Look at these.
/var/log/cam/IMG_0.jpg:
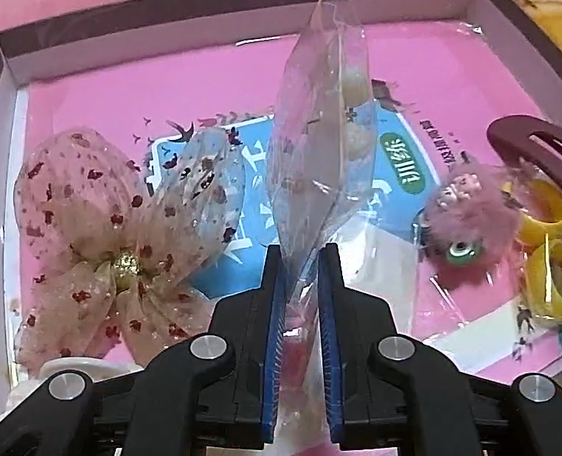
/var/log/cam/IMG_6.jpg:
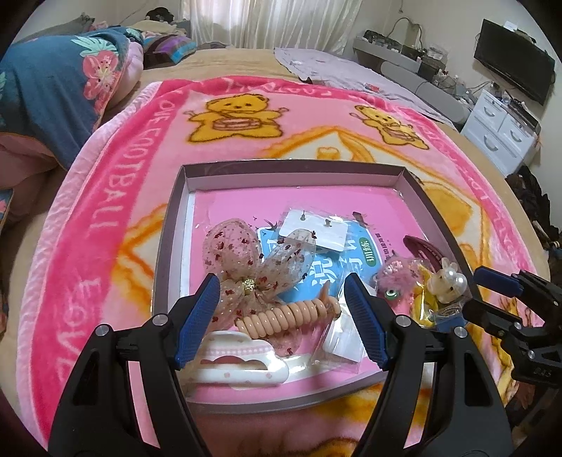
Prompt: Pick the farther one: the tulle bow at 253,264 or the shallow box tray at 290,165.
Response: The shallow box tray.

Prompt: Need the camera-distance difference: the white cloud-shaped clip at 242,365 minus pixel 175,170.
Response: Approximately -0.148 meters.

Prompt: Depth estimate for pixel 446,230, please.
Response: Approximately 0.212 meters.

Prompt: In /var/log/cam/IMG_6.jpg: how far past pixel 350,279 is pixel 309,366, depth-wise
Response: Approximately 0.032 meters.

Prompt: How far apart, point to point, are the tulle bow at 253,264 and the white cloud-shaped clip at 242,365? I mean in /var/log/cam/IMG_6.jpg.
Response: Approximately 0.075 meters.

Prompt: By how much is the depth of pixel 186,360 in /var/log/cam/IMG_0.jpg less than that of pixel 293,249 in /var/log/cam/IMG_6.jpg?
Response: 0.074 meters.

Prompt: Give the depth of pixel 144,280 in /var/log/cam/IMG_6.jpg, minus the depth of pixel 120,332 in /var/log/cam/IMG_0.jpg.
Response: 0.024 meters.

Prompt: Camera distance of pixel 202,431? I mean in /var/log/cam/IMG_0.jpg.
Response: Approximately 0.073 meters.

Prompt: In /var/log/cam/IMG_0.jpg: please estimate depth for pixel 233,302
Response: Approximately 0.100 meters.

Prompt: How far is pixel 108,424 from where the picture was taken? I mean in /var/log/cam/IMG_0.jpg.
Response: Approximately 0.070 meters.

